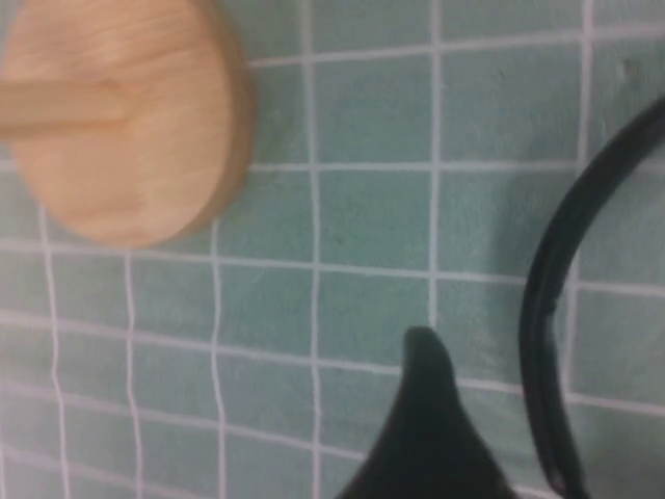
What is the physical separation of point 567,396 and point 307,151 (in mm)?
142

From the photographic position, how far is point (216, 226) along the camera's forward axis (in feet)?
0.945

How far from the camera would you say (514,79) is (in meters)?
0.228

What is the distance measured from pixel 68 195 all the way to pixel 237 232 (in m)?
0.078

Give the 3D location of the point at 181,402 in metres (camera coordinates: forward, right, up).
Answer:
(0.313, -0.071, -0.073)

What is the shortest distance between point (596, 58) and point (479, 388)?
130 mm

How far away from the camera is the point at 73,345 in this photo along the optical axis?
0.334m

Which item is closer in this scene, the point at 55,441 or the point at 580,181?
the point at 580,181

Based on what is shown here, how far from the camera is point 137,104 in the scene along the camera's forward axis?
262 mm

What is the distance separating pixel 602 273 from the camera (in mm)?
229

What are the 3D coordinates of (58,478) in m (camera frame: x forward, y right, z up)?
(0.354, -0.148, -0.124)

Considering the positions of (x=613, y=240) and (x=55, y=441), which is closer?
(x=613, y=240)

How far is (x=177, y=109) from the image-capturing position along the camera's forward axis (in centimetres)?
25.7

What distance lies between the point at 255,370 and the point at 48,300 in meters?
0.126

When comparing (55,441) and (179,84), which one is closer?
(179,84)

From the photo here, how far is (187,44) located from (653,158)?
177 mm

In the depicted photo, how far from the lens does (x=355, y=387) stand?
275 mm

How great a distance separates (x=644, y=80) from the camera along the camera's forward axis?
212 millimetres

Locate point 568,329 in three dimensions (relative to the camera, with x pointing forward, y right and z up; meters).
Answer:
(0.237, 0.092, -0.027)

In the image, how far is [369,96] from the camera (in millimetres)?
251

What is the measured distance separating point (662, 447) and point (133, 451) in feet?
0.806
